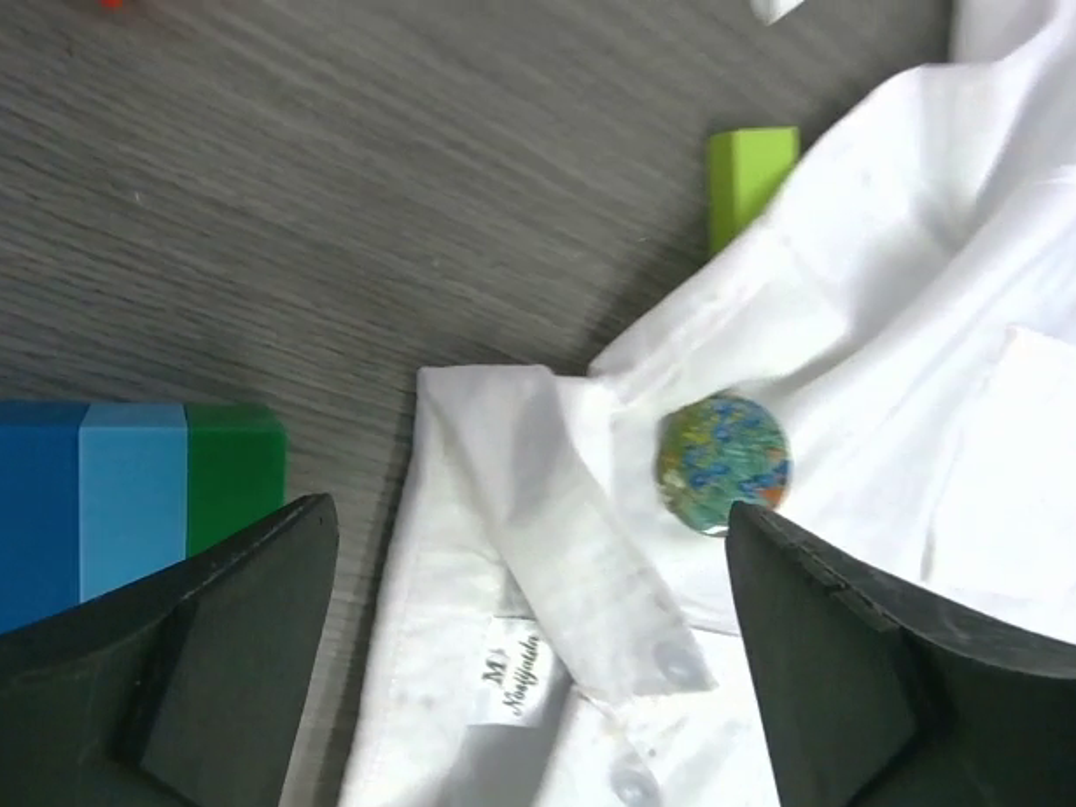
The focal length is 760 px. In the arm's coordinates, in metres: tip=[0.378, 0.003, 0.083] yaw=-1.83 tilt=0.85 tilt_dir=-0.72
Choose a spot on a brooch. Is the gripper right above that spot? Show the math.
Brooch: at (723, 463)
Spot straight below the gripper: (436, 469)
Error right in the picture ≈ 0.085 m
Error up in the picture ≈ -0.003 m
Picture right, in the arm's axes = (cos(yaw), sin(yaw)) = (cos(-1.83), sin(-1.83)) = (-0.256, -0.967)
Picture up, in the arm's axes = (-sin(yaw), cos(yaw)) = (0.967, -0.256)
Move = error right * picture right + error up * picture up = 0.085 * (-0.256, -0.967) + (-0.003) * (0.967, -0.256) = (-0.025, -0.081) m
Target = tip + move = (0.378, 0.003) + (-0.025, -0.081) = (0.353, -0.078) m
Distance to move = sqrt((-0.025)^2 + (-0.081)^2) = 0.085 m
Lined up (within 0.02 m)? 0.085 >= 0.02, so no
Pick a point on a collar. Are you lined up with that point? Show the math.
Collar: at (571, 526)
Spot straight below the gripper: (436, 469)
Error right in the picture ≈ 0.033 m
Error up in the picture ≈ -0.016 m
Picture right, in the arm's axes = (cos(yaw), sin(yaw)) = (cos(-1.83), sin(-1.83)) = (-0.256, -0.967)
Picture up, in the arm's axes = (-sin(yaw), cos(yaw)) = (0.967, -0.256)
Move = error right * picture right + error up * picture up = 0.033 * (-0.256, -0.967) + (-0.016) * (0.967, -0.256) = (-0.024, -0.028) m
Target = tip + move = (0.378, 0.003) + (-0.024, -0.028) = (0.354, -0.025) m
Distance to move = sqrt((-0.024)^2 + (-0.028)^2) = 0.037 m
Lined up (within 0.02 m)? 0.037 >= 0.02, so no
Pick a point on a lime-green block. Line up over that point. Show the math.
Lime-green block: at (751, 175)
Spot straight below the gripper: (436, 469)
Error right in the picture ≈ 0.097 m
Error up in the picture ≈ 0.082 m
Picture right, in the arm's axes = (cos(yaw), sin(yaw)) = (cos(-1.83), sin(-1.83)) = (-0.256, -0.967)
Picture up, in the arm's axes = (-sin(yaw), cos(yaw)) = (0.967, -0.256)
Move = error right * picture right + error up * picture up = 0.097 * (-0.256, -0.967) + 0.082 * (0.967, -0.256) = (0.054, -0.115) m
Target = tip + move = (0.378, 0.003) + (0.054, -0.115) = (0.432, -0.112) m
Distance to move = sqrt(0.054^2 + (-0.115)^2) = 0.127 m
Lined up to begin with (within 0.02 m)? 0.127 >= 0.02, so no
